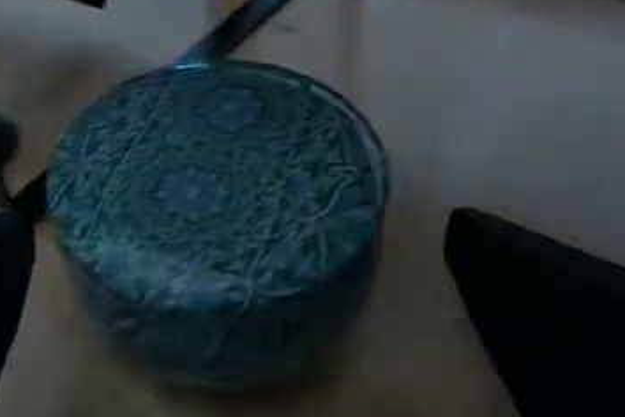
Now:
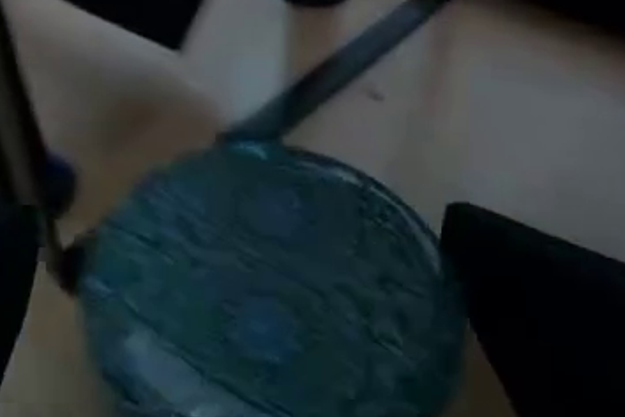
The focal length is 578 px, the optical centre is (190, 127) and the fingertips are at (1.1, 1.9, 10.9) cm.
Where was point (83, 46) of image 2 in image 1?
[19, 26]
